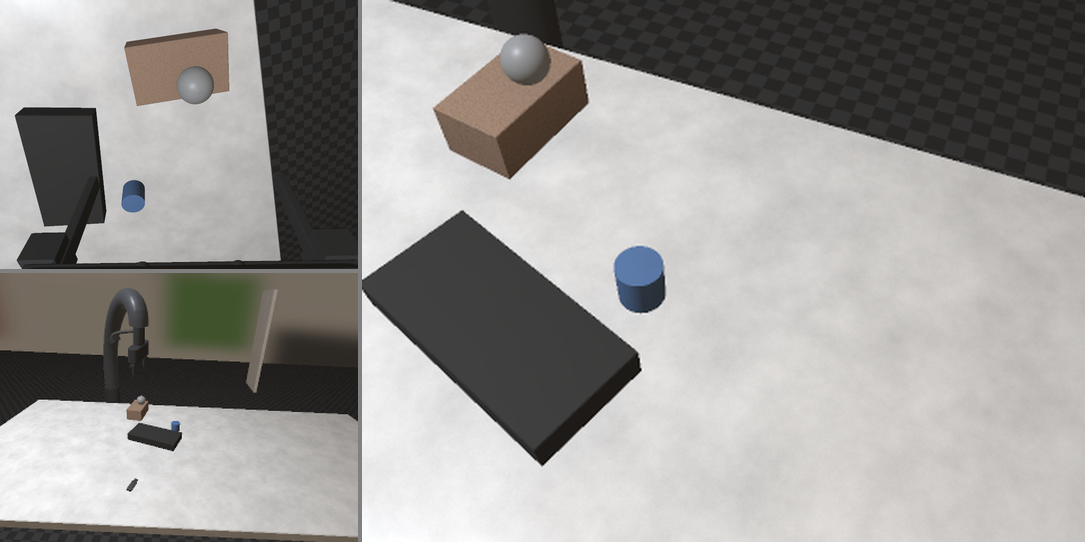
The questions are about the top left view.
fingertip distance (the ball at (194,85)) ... 140 millimetres
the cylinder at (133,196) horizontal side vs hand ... left
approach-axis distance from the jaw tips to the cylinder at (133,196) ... 164 millimetres
